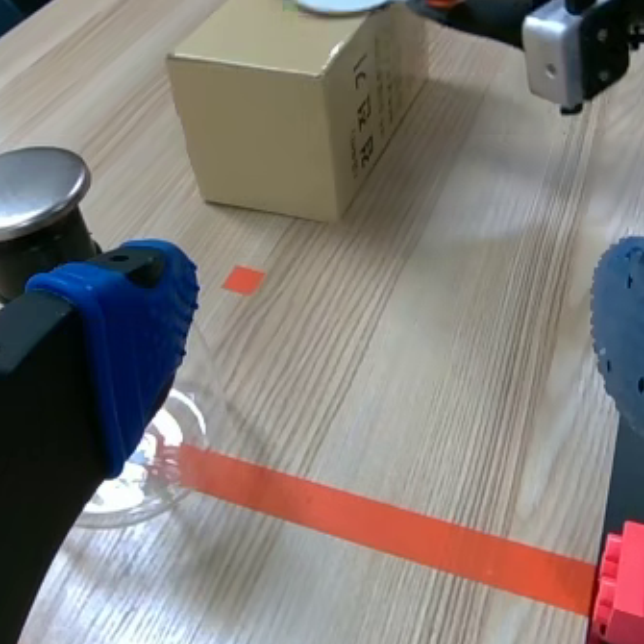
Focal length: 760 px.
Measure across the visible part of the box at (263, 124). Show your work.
True size ~ 14.4 cm
Opposite edges: (207, 199), (345, 17)
Apparent size = sqrt((345 - 207)**2 + (199 - 17)**2) = 228 px
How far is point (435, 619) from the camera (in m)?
0.28
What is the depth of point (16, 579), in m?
0.09
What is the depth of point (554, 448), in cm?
32.6
